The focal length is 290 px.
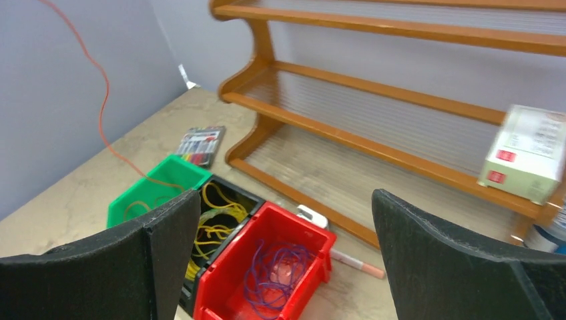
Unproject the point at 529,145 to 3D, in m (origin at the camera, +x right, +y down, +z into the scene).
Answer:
(0.237, -0.019, 0.282)

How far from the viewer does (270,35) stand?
0.554 m

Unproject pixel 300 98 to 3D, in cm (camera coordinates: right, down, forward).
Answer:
(2.2, -12.7, 55.5)

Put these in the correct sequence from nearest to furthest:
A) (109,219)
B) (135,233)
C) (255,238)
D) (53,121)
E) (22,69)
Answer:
(135,233) → (255,238) → (109,219) → (22,69) → (53,121)

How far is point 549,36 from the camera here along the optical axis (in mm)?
228

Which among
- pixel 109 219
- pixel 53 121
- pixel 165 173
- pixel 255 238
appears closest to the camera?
pixel 255 238

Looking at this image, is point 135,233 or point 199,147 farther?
point 199,147

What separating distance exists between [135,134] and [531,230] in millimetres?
860

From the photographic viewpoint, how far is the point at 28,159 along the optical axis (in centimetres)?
67.6

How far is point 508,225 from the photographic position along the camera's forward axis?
419mm

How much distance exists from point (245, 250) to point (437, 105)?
1.113 ft

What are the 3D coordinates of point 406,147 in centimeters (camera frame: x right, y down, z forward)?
(16.2, -2.3, 39.7)

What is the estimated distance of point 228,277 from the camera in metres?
0.397

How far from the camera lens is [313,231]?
389 millimetres

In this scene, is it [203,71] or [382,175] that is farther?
[203,71]

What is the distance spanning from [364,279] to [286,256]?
0.117 metres

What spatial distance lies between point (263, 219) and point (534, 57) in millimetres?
399

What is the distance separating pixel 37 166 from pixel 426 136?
0.857 metres

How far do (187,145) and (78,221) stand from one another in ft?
0.885

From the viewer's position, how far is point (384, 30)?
0.294 meters

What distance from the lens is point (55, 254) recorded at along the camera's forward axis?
6.6cm

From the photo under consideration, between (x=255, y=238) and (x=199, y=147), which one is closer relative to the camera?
(x=255, y=238)

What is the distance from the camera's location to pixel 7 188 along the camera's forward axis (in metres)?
0.661
